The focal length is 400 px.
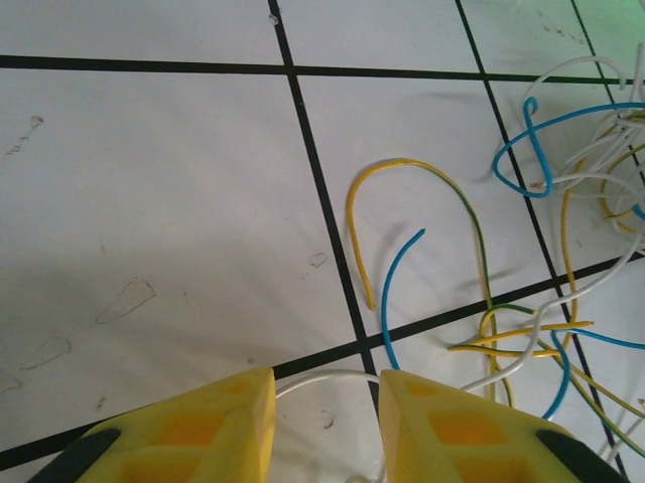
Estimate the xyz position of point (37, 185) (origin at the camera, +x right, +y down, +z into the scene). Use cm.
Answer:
(-7.4, -1.5, 10.3)

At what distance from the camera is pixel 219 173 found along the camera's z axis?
124mm

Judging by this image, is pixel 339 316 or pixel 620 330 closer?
pixel 339 316

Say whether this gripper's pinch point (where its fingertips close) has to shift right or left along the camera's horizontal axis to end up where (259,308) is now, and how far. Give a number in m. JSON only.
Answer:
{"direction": "left", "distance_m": 0.020}

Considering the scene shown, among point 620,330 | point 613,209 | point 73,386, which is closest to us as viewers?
point 73,386

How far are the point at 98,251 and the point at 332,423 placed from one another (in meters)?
0.082

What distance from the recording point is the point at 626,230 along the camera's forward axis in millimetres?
203

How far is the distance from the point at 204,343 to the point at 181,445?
5.1 centimetres

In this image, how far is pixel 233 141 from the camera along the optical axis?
0.128 m

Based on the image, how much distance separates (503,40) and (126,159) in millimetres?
189

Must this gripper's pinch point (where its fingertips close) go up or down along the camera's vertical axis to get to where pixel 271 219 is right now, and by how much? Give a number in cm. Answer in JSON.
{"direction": "up", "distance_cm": 4.2}

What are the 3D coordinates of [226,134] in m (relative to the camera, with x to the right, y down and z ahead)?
(-0.030, -0.035, 0.128)

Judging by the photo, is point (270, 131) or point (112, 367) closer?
point (112, 367)

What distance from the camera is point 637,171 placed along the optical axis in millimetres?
217

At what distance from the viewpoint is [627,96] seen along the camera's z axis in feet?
0.777

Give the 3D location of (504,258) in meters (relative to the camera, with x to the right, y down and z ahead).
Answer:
(0.076, 0.006, 0.163)

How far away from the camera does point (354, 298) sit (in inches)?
5.19

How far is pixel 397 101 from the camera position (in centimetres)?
16.1

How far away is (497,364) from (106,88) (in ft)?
0.526

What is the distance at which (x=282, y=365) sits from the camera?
117mm

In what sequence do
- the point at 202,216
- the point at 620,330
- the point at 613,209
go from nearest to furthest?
the point at 202,216, the point at 620,330, the point at 613,209

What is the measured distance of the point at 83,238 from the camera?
105 mm

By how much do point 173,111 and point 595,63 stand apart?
0.242m

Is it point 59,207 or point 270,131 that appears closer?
point 59,207

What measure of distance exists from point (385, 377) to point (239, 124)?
9.1cm

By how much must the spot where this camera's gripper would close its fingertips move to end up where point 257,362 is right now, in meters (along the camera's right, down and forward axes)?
(-0.020, 0.000, 0.021)

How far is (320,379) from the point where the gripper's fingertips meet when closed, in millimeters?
28
